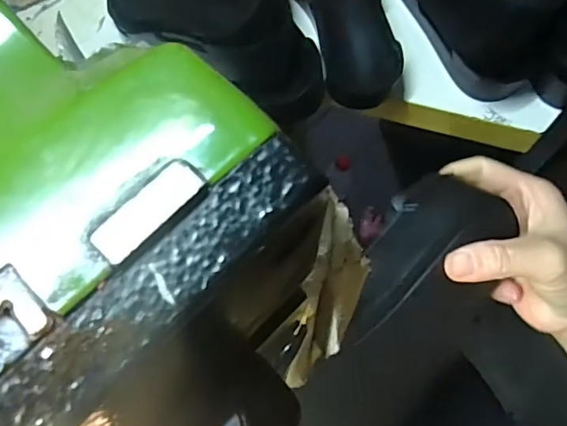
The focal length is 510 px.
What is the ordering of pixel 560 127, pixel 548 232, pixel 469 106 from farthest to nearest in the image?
1. pixel 560 127
2. pixel 469 106
3. pixel 548 232

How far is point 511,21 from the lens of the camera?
0.425m

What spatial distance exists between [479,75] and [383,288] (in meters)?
0.273

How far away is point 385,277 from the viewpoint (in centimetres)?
29.7

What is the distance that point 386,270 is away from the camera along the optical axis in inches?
11.78

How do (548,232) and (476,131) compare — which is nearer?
(548,232)

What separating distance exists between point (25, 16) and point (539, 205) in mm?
517

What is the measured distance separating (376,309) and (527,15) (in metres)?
0.289

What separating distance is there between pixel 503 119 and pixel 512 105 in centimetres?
2.3

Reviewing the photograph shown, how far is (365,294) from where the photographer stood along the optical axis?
297 mm

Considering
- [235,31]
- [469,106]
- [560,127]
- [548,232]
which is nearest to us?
[548,232]

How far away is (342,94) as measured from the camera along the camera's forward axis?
1.583 feet

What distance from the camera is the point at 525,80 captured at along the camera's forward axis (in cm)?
48.0

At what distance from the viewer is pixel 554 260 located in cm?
29.2

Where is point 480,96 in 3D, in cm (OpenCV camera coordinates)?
(18.6, -11.1, 48.9)

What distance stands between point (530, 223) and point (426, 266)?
0.078 metres

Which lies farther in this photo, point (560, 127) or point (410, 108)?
point (560, 127)

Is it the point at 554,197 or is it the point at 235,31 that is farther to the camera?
the point at 235,31

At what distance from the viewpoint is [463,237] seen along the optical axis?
30.1cm

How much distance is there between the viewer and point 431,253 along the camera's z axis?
0.295 m

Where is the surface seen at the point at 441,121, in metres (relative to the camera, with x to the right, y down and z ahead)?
(0.154, -0.090, 0.506)

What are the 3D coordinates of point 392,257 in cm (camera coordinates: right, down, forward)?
(6.3, 2.6, 30.2)

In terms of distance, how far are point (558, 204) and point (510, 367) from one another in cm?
29.9
